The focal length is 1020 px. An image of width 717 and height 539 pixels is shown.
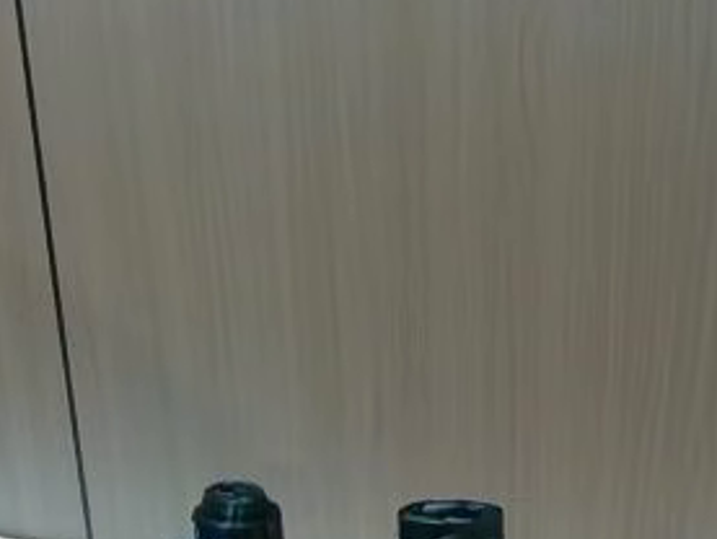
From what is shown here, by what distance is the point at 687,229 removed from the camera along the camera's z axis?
53.2 cm

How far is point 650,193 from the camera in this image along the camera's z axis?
53.7 centimetres

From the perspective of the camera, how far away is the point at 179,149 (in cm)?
66.1

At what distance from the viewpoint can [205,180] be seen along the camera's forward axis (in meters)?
0.657

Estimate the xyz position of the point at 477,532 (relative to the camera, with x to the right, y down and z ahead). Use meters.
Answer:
(0.049, 0.108, 0.409)

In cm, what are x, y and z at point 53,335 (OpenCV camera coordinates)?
(-20.6, 4.7, 73.3)

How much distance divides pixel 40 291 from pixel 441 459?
0.301 meters

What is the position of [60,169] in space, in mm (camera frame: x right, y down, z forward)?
(-189, -62, 702)

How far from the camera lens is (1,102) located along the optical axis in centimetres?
70.8

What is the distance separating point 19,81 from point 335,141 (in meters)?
0.221

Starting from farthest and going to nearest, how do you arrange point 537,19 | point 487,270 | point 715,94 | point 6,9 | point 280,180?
1. point 6,9
2. point 280,180
3. point 487,270
4. point 537,19
5. point 715,94

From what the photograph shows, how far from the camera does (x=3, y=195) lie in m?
0.724

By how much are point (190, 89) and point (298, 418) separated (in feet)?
0.696

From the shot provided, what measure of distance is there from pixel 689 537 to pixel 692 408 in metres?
0.081

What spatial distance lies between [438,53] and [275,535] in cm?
27.8

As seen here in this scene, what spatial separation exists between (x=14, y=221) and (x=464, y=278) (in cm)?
31.9

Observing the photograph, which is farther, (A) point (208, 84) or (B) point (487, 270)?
(A) point (208, 84)

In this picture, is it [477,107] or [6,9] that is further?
[6,9]

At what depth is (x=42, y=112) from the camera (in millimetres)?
698

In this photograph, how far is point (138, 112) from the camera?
669 mm

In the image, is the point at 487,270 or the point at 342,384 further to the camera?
the point at 342,384

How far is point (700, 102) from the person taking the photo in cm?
51.7

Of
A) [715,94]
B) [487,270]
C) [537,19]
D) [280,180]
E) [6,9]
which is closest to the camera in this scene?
[715,94]
